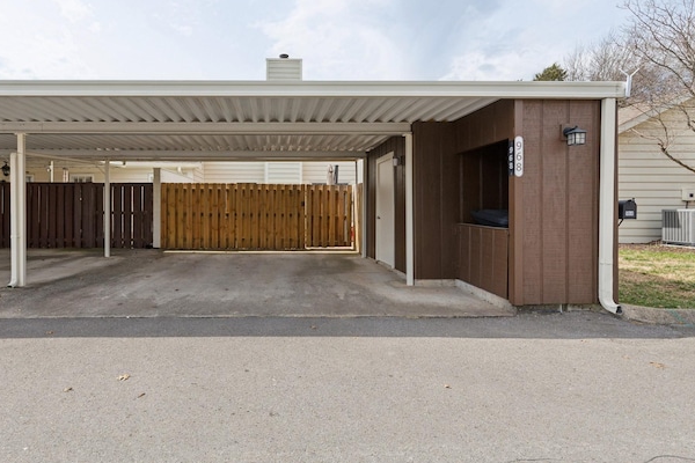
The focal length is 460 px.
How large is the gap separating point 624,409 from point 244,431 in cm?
243

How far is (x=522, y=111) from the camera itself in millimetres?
5438

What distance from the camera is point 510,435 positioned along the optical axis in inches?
105

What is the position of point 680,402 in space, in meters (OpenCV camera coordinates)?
(2.24, 1.15, 3.15)

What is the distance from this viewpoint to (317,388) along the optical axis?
331 cm

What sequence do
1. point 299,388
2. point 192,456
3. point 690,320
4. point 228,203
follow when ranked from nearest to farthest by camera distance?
point 192,456 → point 299,388 → point 690,320 → point 228,203

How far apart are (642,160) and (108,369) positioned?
13734 mm

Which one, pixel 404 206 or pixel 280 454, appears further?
pixel 404 206

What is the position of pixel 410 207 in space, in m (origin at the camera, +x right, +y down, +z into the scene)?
(0.98, -0.37, 7.14)

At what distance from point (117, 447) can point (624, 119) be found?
47.0ft

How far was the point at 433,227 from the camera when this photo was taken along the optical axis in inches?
280

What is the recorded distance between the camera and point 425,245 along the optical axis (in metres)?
7.15

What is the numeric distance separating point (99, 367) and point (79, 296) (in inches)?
123

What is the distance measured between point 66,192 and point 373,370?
39.8 feet

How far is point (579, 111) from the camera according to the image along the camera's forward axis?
5.50 meters

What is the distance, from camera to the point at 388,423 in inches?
111

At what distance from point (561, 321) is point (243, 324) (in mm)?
3531

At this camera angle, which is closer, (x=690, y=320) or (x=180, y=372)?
(x=180, y=372)

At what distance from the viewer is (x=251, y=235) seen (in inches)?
507

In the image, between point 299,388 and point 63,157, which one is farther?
point 63,157

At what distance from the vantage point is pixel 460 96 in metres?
5.42

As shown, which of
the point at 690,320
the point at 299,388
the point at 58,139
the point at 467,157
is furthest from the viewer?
the point at 58,139

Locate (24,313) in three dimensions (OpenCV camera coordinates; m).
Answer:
(-3.81, 0.96, 5.39)
